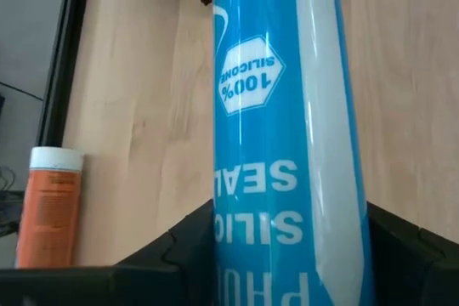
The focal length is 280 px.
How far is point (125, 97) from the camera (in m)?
0.33
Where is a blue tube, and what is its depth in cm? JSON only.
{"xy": [291, 225], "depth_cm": 6.8}
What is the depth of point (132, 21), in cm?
34.9
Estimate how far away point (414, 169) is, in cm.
21.0
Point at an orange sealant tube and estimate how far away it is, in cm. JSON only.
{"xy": [48, 228], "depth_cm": 27.9}
